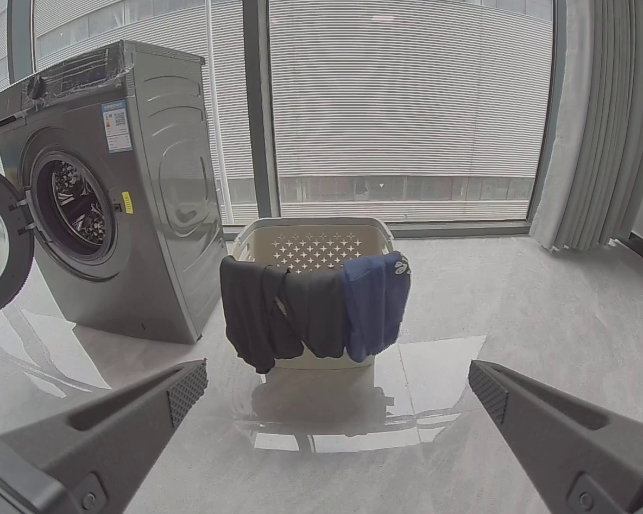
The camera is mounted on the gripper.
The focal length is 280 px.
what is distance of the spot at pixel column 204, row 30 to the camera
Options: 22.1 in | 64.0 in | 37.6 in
37.6 in
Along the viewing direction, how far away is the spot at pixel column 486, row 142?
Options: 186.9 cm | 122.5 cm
122.5 cm
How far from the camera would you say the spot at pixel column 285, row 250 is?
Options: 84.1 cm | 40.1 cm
84.1 cm
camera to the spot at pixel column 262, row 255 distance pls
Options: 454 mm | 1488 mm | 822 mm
822 mm
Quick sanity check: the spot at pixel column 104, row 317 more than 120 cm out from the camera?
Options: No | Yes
No
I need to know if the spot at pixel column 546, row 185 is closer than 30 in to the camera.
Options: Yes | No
No
